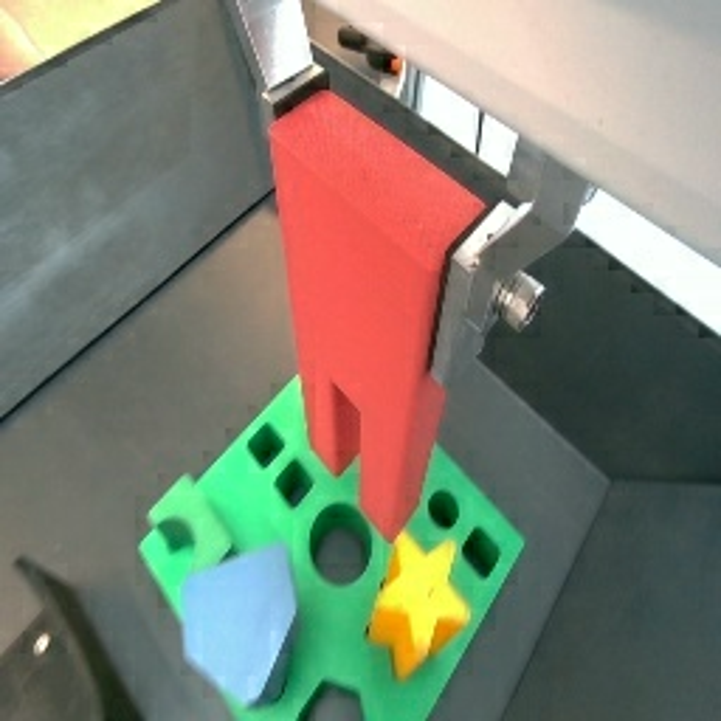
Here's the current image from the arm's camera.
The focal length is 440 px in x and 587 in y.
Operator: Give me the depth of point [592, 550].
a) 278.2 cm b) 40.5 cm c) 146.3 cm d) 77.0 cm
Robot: b
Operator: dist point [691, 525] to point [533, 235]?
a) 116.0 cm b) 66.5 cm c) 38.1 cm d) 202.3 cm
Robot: c
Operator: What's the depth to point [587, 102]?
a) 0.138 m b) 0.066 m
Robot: b
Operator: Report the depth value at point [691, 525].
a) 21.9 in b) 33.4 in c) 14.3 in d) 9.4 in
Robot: c
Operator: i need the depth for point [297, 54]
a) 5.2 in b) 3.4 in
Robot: a
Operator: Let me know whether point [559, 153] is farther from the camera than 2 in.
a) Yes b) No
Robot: a
